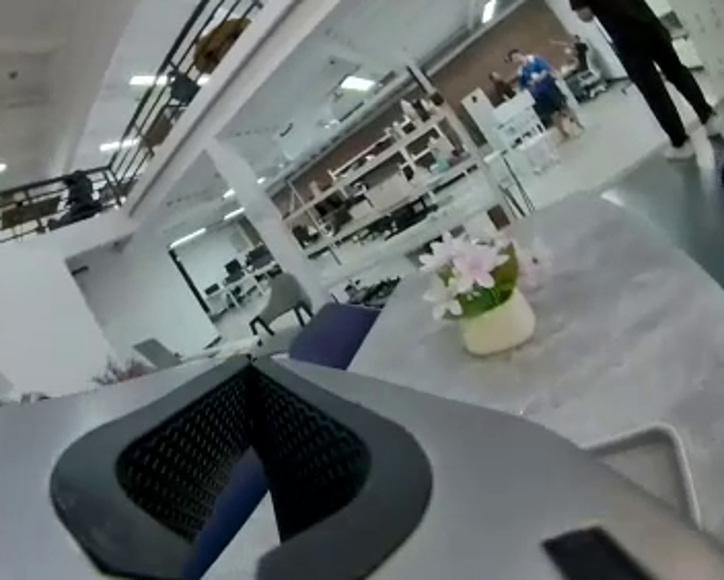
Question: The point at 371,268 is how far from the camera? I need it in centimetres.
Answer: approx. 345.1 cm

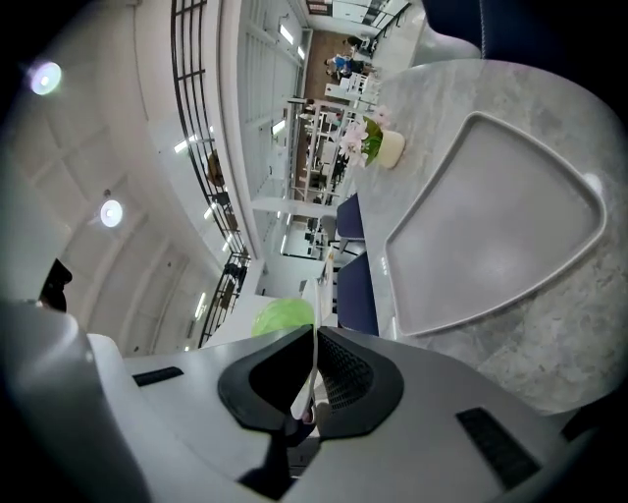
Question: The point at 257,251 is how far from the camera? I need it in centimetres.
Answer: approx. 453.1 cm

